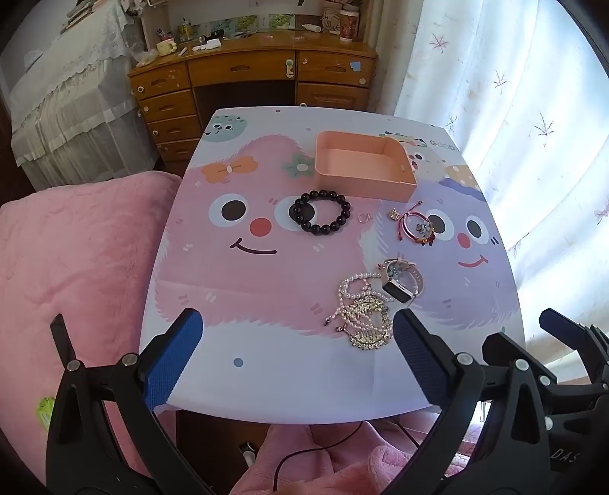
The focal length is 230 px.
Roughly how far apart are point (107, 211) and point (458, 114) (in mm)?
1045

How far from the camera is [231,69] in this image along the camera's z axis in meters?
0.806

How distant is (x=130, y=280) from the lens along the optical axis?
1.518 ft

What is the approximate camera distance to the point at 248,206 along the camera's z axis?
0.382 meters

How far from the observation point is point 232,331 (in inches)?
11.13

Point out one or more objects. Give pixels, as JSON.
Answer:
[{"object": "white floral curtain", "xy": [514, 114]}]

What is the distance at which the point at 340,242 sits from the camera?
1.153 feet

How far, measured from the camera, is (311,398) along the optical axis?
9.54 inches

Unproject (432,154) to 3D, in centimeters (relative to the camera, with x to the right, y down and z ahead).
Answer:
(32.9, -20.8, 48.0)

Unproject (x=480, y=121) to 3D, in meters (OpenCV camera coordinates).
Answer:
(0.450, -0.289, 0.392)

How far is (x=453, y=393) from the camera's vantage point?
51 mm

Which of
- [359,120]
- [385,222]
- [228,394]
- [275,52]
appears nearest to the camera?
[228,394]

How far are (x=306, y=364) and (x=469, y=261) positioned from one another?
33.1cm

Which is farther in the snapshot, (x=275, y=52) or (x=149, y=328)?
(x=275, y=52)

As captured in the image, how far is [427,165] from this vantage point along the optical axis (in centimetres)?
45.6

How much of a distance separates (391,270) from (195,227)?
315 millimetres

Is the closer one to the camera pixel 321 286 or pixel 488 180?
pixel 321 286

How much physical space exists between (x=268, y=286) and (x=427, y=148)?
0.495 m
